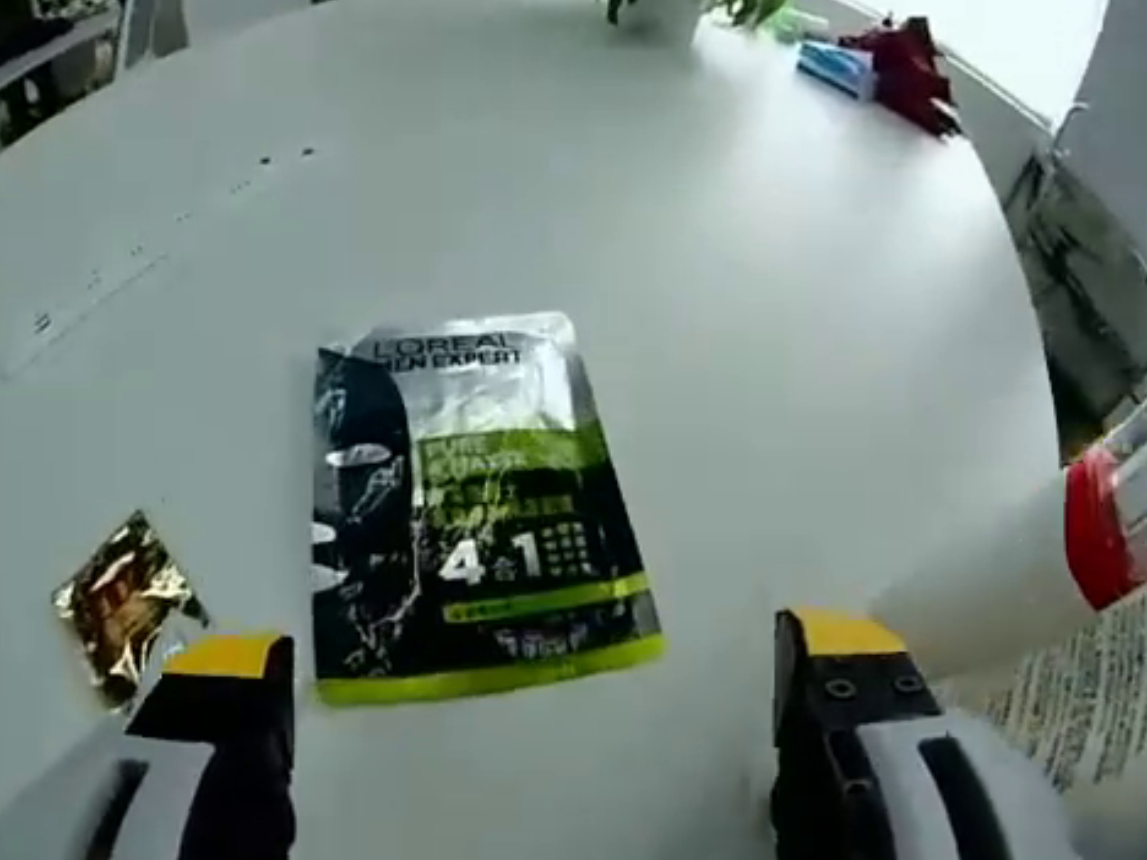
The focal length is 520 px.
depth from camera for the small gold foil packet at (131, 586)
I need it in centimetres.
Approx. 15 centimetres
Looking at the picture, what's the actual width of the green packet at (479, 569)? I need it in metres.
Approx. 0.11 metres
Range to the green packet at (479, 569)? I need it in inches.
Approx. 7 inches
